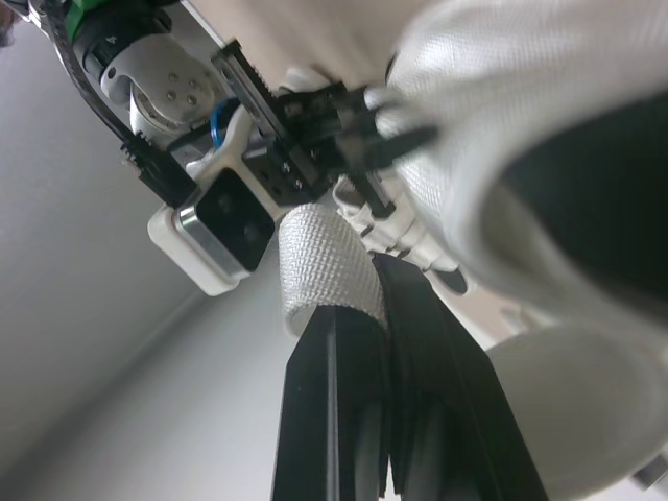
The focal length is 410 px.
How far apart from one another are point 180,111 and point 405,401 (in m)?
0.229

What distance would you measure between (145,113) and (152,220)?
9.8 cm

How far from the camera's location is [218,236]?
0.168 metres

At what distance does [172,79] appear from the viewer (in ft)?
0.782

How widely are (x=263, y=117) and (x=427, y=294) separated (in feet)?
0.436

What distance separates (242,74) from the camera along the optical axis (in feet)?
0.546

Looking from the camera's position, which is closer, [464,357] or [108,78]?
[464,357]

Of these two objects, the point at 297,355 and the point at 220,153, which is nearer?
the point at 297,355

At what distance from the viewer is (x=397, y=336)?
0.215 feet

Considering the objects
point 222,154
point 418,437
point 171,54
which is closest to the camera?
point 418,437

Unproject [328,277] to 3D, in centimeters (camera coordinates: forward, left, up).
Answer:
(7.2, 0.2, -0.5)

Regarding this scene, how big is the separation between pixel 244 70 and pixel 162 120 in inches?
3.71

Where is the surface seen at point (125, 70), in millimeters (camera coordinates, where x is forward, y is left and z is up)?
(228, 119, 99)

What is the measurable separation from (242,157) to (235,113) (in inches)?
1.14

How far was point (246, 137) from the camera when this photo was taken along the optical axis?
19.3 cm

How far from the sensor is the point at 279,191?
0.198 m

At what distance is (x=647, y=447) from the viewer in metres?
0.092

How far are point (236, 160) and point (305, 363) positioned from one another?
0.472 feet

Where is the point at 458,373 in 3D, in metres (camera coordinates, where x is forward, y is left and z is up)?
(0.061, -0.018, -0.018)

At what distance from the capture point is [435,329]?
2.63 inches

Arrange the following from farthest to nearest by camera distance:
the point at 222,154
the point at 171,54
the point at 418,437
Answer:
the point at 171,54
the point at 222,154
the point at 418,437

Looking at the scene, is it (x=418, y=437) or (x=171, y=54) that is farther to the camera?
(x=171, y=54)

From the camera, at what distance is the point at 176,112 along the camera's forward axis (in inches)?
9.36
